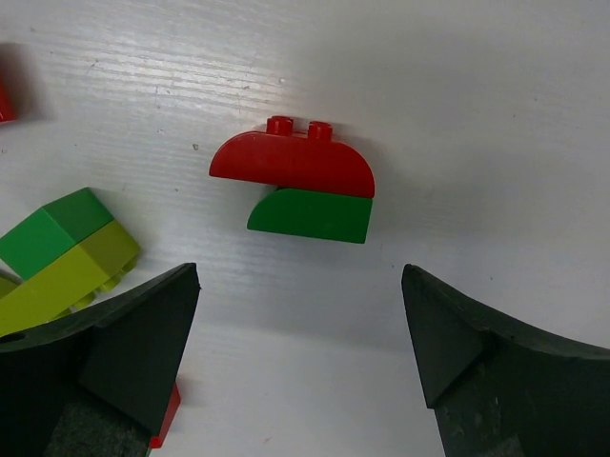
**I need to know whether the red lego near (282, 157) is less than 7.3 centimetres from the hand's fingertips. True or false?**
true

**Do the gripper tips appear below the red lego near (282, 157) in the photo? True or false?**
true

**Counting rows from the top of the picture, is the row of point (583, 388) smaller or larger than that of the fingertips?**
larger

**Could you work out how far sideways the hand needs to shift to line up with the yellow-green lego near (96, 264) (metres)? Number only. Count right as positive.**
-0.08

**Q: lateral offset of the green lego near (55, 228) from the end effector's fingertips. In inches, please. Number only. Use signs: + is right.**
-4

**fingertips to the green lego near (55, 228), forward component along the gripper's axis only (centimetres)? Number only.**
1

